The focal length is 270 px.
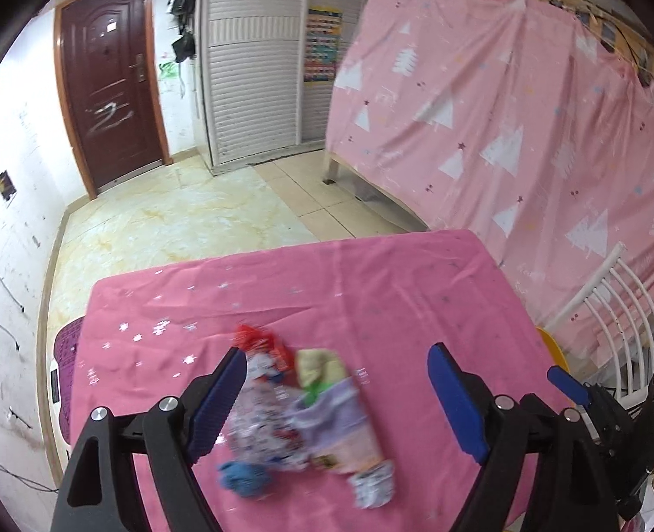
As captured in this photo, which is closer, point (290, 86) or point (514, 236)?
point (514, 236)

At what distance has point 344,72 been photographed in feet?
4.242

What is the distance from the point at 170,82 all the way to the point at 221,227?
1487 mm

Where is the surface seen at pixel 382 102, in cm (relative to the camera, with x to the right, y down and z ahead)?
(28.4, -87.4, 120.4)

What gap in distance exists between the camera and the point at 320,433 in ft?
0.532

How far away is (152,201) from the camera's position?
1.671m

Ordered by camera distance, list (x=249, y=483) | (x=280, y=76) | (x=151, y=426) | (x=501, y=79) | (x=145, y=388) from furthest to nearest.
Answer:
(x=280, y=76) > (x=501, y=79) > (x=145, y=388) > (x=249, y=483) > (x=151, y=426)

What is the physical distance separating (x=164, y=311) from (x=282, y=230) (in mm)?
1276

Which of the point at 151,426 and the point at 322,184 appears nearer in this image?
the point at 151,426

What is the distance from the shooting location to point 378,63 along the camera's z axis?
1.119 meters

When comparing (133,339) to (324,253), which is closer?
(133,339)

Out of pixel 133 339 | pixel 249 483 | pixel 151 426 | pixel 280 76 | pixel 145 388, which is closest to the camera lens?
pixel 151 426

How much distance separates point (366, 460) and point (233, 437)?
0.319 feet

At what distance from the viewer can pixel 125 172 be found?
1862 mm

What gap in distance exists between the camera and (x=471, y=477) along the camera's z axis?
0.515ft

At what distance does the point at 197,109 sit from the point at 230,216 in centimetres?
93.0

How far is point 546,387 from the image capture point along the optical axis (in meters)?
0.214

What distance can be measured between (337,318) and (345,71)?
5.219 ft

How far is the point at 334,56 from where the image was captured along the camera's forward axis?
1720mm

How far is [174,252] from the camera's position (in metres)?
1.342

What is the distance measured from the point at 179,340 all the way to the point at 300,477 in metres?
0.176

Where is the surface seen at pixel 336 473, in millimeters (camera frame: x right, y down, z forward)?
(6, 167, 168)

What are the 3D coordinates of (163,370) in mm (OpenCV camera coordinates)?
(-163, 101, 213)
